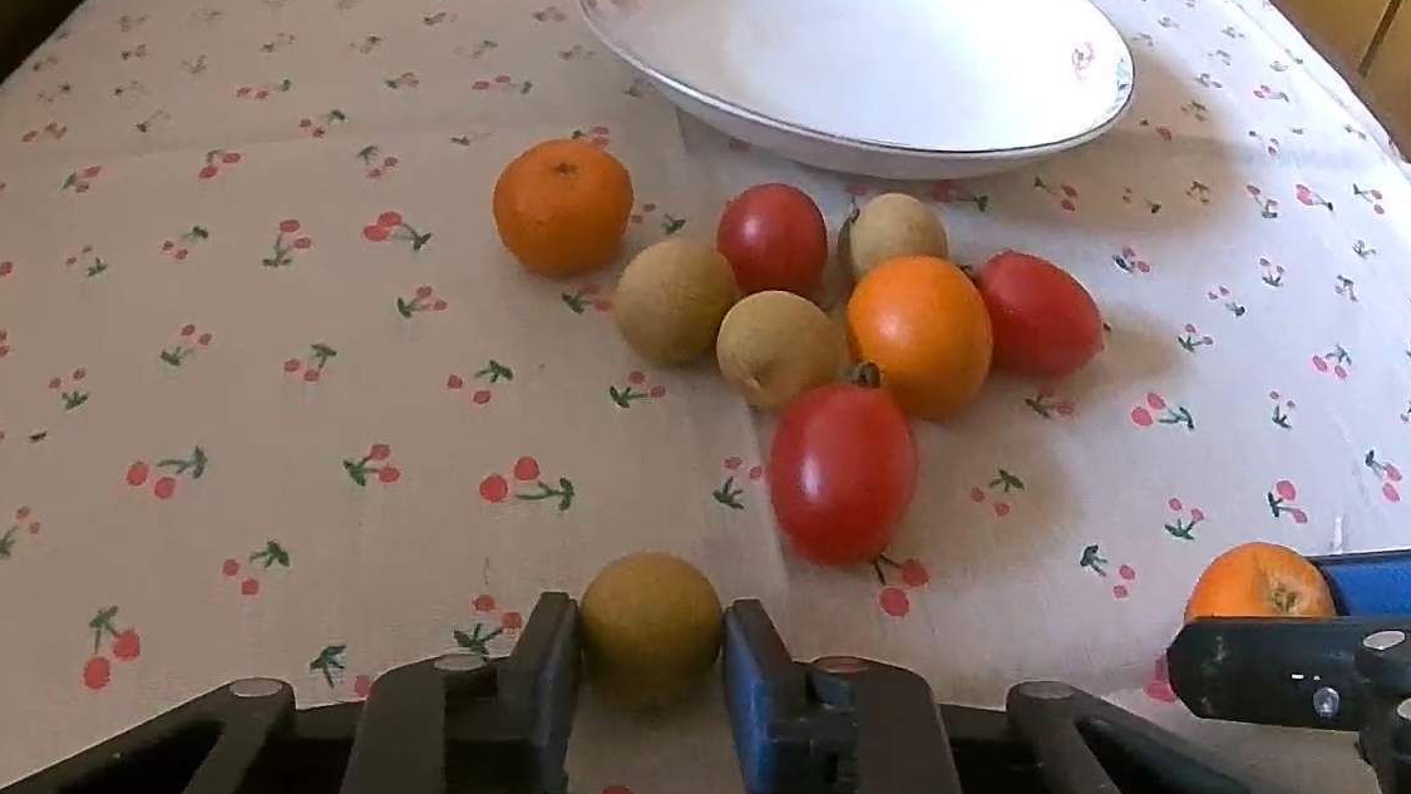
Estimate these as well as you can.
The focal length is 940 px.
**distance camera the cherry-print cloth
[centimeters]**
20.3

**Does the pale tan fruit at pixel (676, 294) measure less than 1 cm from side to side?**
no

**Checking: how far is the small tan-brown round fruit at pixel (649, 611) from the cherry-print cloth at pixel (196, 384)? [centimeters]**
12.7

**Which has the larger depth value, the pale tan fruit at pixel (676, 294) or the plate?**
plate

**Is the small tan-brown round fruit at pixel (649, 611) or is the red fruit at pixel (768, 231) the farther one from the camera?**
red fruit

